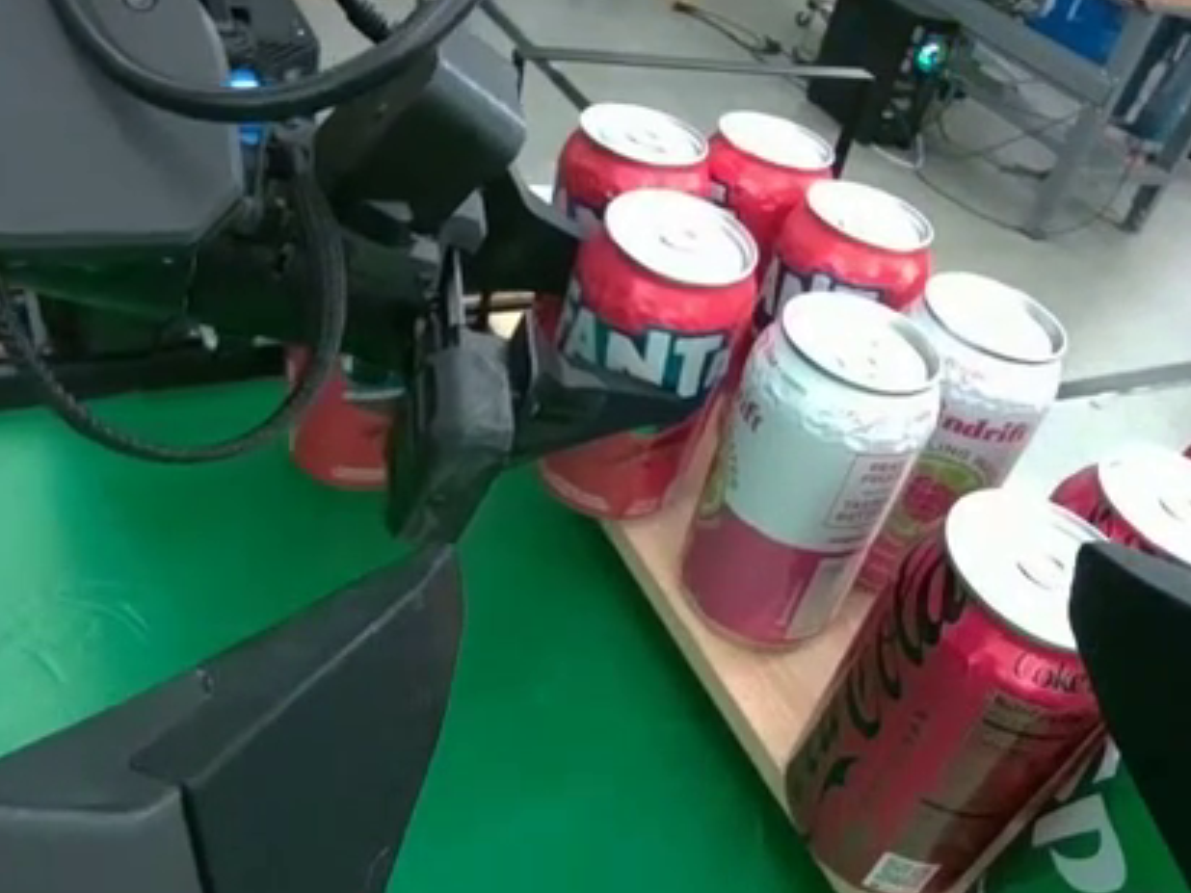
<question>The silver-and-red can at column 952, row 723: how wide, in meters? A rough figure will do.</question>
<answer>Approximately 0.06m.</answer>
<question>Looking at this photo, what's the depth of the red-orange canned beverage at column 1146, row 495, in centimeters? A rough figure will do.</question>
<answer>About 27cm.</answer>
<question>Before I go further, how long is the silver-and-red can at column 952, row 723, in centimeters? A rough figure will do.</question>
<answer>Looks like 13cm.</answer>
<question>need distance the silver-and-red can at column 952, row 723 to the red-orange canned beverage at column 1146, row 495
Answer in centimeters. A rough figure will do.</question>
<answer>Estimated: 10cm.</answer>
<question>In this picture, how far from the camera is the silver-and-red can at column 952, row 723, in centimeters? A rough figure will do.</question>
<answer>Maybe 23cm.</answer>
